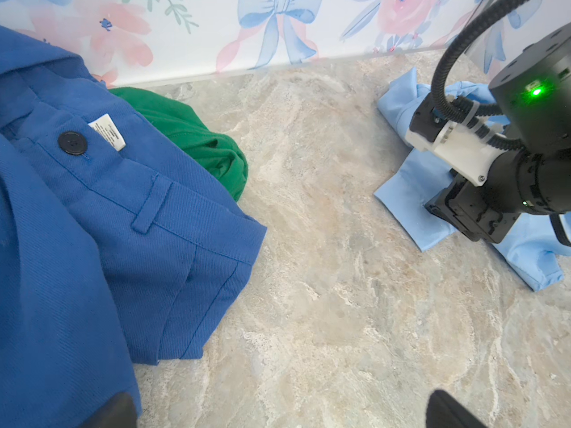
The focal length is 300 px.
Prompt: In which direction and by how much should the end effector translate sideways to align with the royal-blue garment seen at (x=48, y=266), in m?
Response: 0.153 meters left.

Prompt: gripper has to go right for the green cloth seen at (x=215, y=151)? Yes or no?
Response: No.

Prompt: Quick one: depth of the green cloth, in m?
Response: About 0.295 meters.

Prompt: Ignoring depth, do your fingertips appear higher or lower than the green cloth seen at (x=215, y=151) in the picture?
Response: Lower.

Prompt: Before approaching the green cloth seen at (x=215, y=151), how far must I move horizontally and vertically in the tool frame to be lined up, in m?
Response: 0.063 meters left and 0.023 meters up.

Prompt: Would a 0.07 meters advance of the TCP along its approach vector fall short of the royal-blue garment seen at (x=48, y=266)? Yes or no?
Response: Yes.

